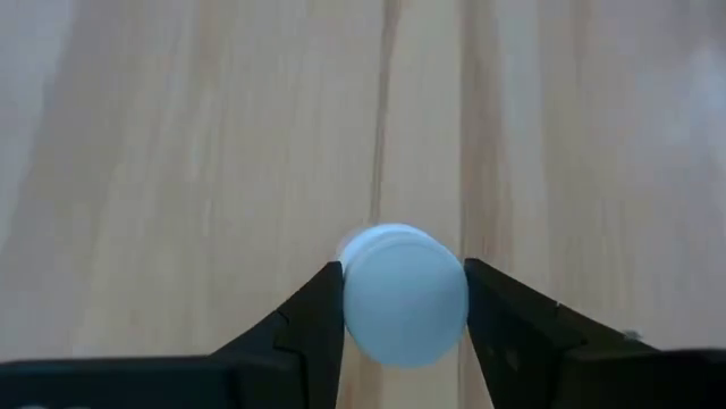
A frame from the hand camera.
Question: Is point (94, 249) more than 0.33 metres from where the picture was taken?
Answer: No.

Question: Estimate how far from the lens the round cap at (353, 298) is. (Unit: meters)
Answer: That's 0.096 metres.

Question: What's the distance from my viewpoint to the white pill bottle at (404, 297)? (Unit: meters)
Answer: Estimated at 0.096 metres.

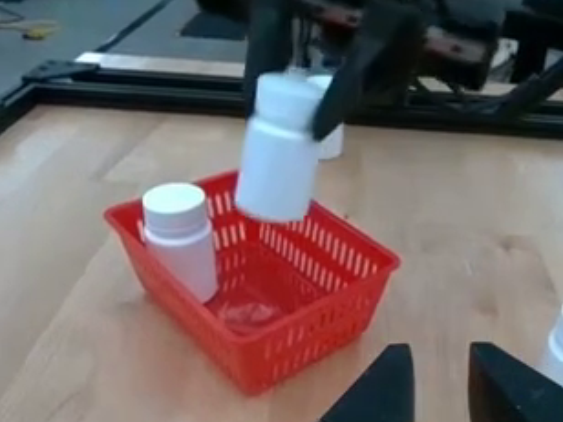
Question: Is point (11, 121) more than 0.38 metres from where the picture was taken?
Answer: Yes.

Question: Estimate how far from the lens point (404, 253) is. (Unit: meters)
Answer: That's 0.442 metres.

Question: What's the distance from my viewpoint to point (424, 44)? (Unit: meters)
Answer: Estimated at 0.319 metres.

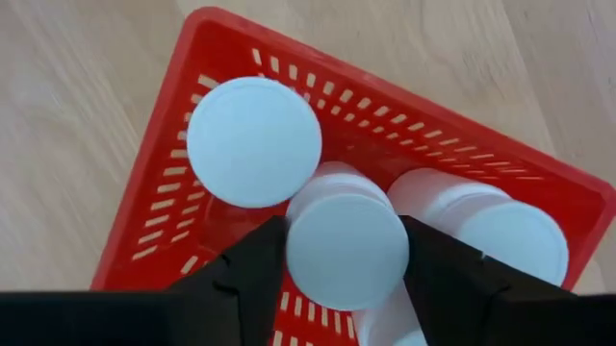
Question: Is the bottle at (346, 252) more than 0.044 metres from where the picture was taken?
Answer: Yes.

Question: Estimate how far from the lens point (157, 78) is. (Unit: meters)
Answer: That's 0.147 metres.

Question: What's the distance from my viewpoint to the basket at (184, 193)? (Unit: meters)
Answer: Estimated at 0.126 metres.

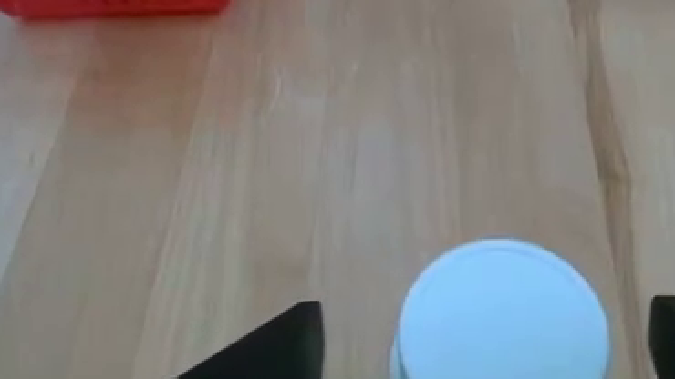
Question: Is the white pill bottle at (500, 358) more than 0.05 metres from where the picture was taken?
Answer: Yes.

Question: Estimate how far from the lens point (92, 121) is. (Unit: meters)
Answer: That's 0.229 metres.

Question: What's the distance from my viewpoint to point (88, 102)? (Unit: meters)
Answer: Estimated at 0.234 metres.

